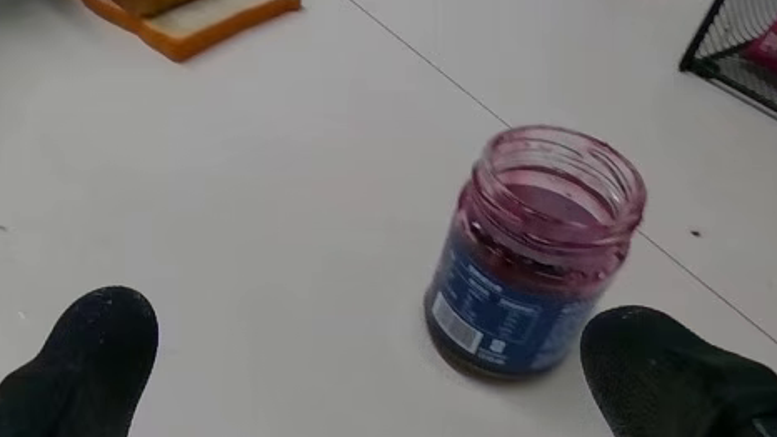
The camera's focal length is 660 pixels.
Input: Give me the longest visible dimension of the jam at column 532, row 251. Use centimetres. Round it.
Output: ~9 cm
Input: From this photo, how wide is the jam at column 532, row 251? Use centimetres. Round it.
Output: ~5 cm
